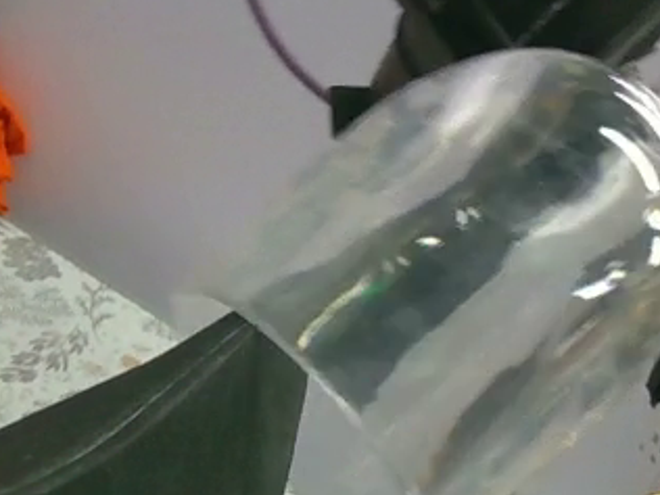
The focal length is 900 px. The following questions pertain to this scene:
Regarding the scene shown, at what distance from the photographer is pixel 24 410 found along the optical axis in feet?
2.476

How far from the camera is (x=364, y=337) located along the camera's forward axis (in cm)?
13.2

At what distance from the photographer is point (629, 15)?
25.8 cm

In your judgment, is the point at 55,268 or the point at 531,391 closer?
the point at 531,391

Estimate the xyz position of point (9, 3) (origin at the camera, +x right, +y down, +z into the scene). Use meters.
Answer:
(-0.305, -0.242, 0.962)

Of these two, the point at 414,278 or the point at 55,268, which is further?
the point at 55,268

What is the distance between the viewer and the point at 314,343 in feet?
0.428

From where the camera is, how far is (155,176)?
39.10 inches

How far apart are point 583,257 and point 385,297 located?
0.118 ft

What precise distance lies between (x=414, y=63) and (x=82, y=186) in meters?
0.725

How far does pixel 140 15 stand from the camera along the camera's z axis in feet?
3.084

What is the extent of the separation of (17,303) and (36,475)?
2.653 ft

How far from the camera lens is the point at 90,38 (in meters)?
0.959

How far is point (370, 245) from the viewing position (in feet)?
0.462

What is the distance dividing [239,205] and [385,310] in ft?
2.818

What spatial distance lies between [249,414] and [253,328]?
1.1 cm

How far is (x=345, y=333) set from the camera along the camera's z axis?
13.2 centimetres

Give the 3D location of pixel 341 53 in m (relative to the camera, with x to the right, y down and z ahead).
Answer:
(0.014, -0.195, 0.912)

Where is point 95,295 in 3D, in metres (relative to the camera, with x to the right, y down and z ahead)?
(-0.213, 0.043, 0.928)

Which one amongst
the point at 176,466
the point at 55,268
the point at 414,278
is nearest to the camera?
the point at 176,466

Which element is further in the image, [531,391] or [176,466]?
[531,391]

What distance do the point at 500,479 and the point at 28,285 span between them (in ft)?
2.605

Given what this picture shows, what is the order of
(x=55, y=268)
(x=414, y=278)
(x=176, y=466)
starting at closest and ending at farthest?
(x=176, y=466), (x=414, y=278), (x=55, y=268)
